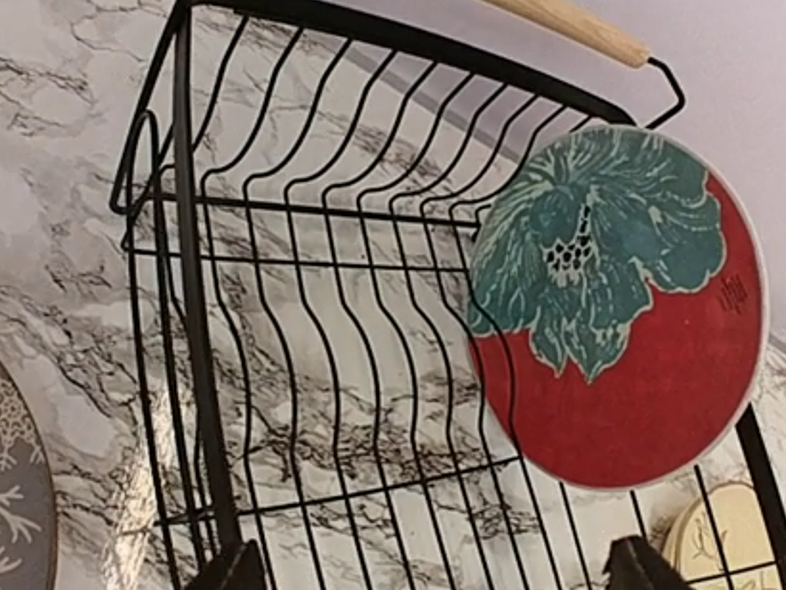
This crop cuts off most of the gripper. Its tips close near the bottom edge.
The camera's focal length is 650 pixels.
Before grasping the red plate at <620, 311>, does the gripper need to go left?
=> no
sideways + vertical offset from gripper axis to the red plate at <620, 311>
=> 4.3 inches right, 4.0 inches down
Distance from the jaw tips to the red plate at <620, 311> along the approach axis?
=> 10.1 inches
